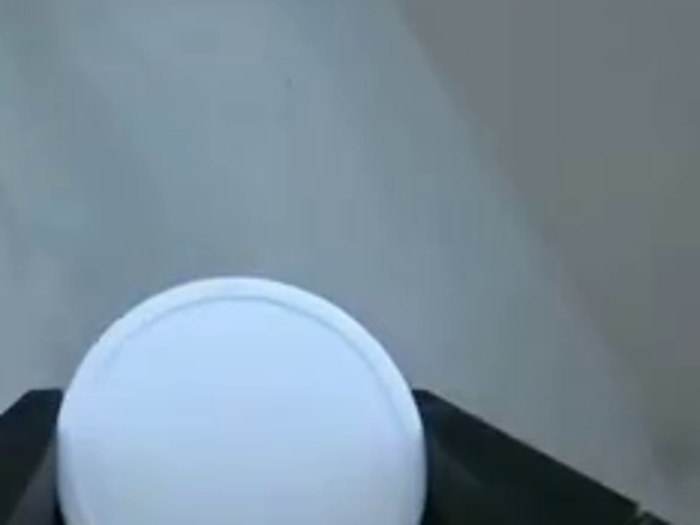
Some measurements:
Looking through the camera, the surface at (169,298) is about 93 mm away.
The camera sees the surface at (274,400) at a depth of 91 mm.
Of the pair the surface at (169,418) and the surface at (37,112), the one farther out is the surface at (37,112).
